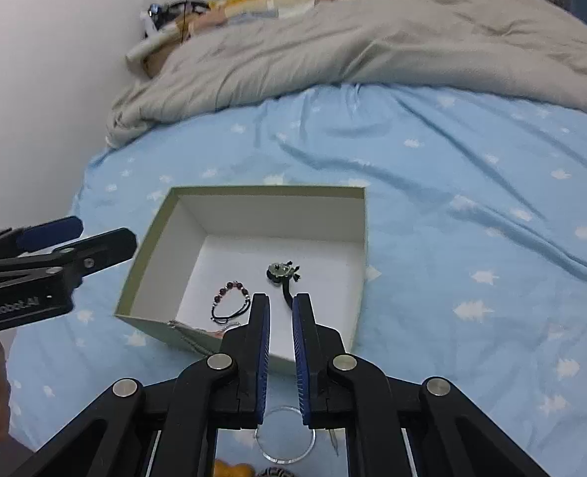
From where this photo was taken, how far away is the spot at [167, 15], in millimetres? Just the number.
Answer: 1296
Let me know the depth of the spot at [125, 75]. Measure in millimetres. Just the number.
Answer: 1236
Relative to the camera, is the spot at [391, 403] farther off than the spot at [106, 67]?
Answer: No.
